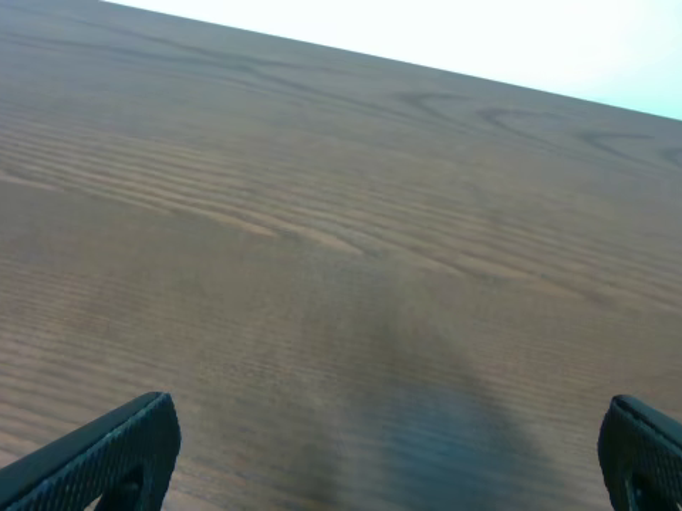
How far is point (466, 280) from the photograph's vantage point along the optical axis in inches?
12.31

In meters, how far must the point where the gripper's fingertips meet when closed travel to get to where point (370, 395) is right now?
0.159

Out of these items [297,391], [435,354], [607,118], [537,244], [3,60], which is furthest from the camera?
[607,118]

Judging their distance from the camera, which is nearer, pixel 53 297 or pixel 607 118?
pixel 53 297

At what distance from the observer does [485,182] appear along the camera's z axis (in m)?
0.397

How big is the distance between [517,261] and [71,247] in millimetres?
300

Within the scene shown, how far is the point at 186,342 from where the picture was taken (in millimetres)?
264

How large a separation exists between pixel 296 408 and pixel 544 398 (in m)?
0.140

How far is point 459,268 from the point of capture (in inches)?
12.59

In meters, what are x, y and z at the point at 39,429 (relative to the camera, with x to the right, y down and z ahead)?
(-0.139, 0.081, 0.226)

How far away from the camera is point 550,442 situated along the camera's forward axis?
0.235 metres

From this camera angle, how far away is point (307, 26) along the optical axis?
1.868ft

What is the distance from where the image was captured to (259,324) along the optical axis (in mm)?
275

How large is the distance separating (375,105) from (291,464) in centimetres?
36.4

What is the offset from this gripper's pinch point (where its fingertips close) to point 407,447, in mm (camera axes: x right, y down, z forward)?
(25, 63, 135)

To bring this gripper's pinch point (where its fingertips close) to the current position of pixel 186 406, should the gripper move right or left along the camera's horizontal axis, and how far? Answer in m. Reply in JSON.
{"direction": "left", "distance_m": 0.085}

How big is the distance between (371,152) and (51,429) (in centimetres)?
30.2

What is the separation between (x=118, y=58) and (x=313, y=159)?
25.5 centimetres

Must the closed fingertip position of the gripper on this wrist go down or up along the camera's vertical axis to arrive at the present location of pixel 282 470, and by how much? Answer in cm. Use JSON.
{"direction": "down", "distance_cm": 6.7}

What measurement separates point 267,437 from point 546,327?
18.5cm

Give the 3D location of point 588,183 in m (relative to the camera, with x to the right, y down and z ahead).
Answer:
(0.233, -0.068, 0.412)

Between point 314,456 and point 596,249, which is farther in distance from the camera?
point 596,249

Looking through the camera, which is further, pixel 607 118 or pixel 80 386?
pixel 607 118

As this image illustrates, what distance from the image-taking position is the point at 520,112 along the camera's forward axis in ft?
1.637

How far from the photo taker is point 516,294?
0.307m

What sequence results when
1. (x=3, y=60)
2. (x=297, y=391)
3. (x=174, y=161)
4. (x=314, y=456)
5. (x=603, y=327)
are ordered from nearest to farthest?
(x=314, y=456) < (x=297, y=391) < (x=603, y=327) < (x=174, y=161) < (x=3, y=60)

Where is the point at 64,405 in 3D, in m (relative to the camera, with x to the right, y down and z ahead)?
(-0.133, 0.073, 0.235)
